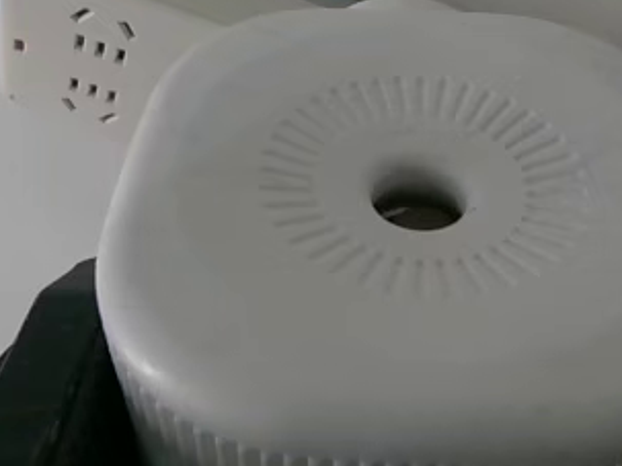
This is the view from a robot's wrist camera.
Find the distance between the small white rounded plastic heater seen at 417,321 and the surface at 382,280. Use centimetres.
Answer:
0.5 centimetres
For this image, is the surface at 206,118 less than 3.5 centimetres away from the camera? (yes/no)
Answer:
No
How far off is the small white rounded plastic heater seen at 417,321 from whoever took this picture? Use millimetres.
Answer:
63 millimetres
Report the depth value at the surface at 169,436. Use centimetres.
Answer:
6.5 centimetres
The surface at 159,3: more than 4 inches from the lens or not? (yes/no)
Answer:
Yes
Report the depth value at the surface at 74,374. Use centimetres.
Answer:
6.8 centimetres
